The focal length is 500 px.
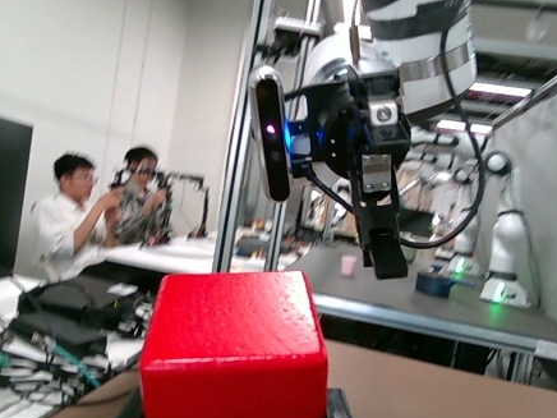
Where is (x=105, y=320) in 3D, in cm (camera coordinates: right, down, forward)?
(-36.3, 23.3, 102.2)

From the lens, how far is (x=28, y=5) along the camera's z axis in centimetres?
296.8

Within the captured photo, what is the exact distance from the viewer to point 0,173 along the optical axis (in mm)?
961

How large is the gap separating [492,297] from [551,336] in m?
0.59

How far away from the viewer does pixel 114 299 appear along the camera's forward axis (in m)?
1.11

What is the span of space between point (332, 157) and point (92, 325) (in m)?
0.76

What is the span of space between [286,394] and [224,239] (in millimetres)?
1124

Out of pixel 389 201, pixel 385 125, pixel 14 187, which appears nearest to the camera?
pixel 385 125

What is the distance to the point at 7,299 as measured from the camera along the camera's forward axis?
1111 millimetres

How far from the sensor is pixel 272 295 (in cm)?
15.5

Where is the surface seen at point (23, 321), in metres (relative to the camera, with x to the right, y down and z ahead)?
(-0.492, 0.217, 0.933)

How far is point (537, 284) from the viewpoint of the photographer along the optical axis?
2418 mm

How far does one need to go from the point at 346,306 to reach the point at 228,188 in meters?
0.84

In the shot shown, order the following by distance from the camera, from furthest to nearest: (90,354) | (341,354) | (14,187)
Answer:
(341,354) → (14,187) → (90,354)

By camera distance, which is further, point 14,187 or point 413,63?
point 14,187

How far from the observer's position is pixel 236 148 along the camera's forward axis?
1.22 m

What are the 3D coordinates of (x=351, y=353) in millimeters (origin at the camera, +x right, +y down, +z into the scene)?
(174, 342, 1166)

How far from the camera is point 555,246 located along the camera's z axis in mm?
2394

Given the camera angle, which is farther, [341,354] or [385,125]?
[341,354]

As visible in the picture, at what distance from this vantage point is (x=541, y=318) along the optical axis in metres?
2.16

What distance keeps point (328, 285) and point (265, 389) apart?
2.02 metres

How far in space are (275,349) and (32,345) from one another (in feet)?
2.87

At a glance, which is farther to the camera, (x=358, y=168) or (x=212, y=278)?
(x=358, y=168)
